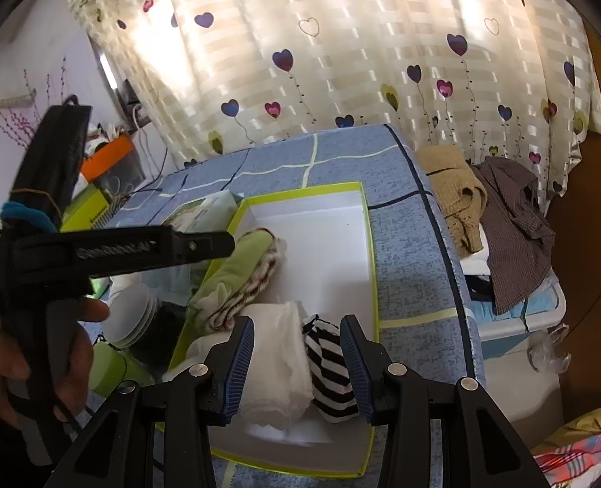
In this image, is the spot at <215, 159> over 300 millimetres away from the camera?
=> Yes
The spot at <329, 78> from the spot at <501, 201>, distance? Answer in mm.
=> My estimate is 536 millimetres.
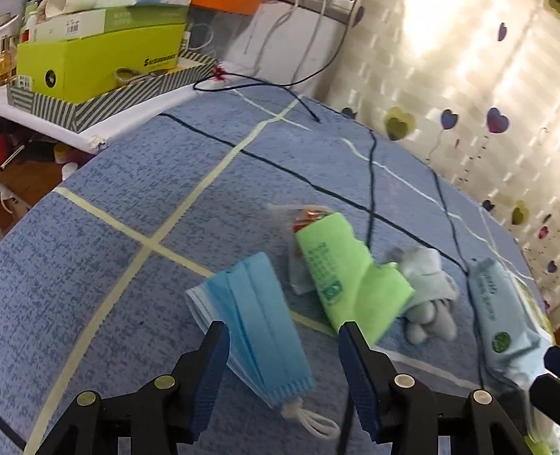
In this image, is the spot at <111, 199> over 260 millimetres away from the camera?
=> No
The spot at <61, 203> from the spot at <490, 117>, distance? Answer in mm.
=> My estimate is 805 millimetres.
